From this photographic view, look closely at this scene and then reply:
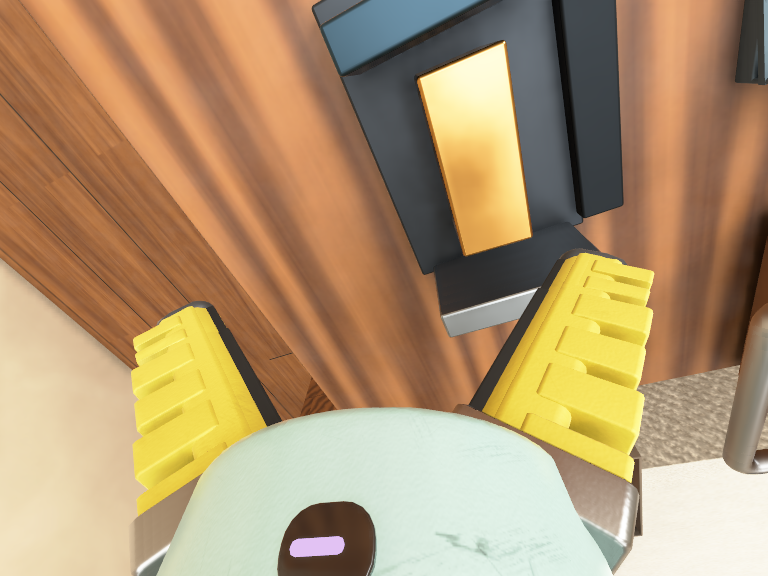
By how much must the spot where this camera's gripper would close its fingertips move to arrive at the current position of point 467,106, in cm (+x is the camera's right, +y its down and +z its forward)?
(3.9, -9.2, 3.5)

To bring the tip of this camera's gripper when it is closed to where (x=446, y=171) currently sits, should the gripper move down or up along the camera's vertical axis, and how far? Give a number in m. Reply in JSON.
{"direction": "up", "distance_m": 0.068}

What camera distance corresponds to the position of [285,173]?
241 mm

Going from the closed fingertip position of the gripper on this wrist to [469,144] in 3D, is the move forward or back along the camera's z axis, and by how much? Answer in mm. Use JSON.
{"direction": "forward", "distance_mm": 43}

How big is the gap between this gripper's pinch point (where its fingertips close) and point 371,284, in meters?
0.174

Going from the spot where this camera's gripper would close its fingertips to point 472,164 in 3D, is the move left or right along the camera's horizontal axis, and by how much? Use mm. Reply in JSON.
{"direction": "right", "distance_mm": 45}

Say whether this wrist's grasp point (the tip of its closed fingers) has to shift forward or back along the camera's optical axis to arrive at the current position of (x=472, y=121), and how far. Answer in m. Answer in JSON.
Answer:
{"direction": "forward", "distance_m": 0.038}

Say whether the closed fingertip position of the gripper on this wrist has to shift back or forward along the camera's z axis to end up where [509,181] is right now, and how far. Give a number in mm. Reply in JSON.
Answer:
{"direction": "forward", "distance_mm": 52}

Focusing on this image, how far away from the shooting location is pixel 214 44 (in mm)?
200

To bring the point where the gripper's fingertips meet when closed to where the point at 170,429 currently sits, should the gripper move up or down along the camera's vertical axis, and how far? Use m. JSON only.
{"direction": "down", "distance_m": 0.021}

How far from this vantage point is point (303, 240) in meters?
0.271

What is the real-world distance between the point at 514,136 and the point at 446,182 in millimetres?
38

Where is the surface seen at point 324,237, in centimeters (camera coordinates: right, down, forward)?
(-4.8, -4.1, 26.8)

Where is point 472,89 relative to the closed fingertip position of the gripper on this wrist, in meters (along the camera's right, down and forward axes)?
(0.040, -0.098, 0.031)

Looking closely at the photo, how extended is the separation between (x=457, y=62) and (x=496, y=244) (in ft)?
0.304

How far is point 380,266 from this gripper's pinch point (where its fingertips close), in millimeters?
165

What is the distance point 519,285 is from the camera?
197mm

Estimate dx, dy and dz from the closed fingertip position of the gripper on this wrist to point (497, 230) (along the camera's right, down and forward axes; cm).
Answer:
(6.4, -4.1, 6.7)

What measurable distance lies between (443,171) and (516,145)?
0.036 m

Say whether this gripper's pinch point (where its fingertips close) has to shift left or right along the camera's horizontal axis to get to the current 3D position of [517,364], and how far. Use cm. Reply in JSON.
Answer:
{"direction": "right", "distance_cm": 2.8}
